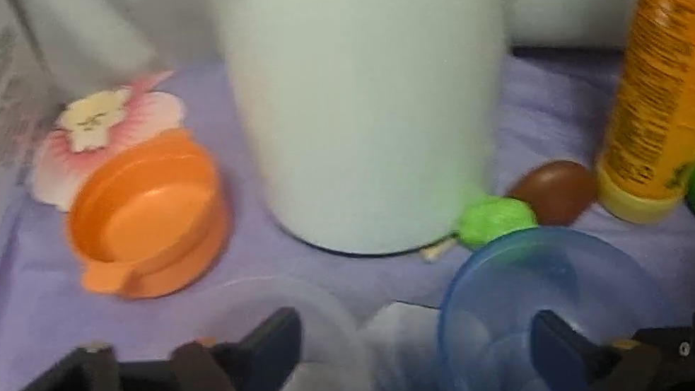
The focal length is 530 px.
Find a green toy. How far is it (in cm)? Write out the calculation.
Position in the image: (496, 218)
Endpoints: (454, 232), (527, 205)
Size in pixels = sqrt((527 - 454)^2 + (232 - 205)^2) = 78 px
Real size ≈ 4.0 cm
Depth = focal length * real size / size in pixels = 530 * 4.0 / 78 = 27.2 cm
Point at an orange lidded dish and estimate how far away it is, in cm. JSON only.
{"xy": [150, 215], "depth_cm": 28.9}
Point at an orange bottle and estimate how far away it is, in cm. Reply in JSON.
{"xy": [684, 34], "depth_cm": 19.8}
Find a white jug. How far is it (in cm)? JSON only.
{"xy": [365, 20], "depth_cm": 18.7}
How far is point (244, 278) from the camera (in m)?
0.26
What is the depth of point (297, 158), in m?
0.24
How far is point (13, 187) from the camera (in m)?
0.30
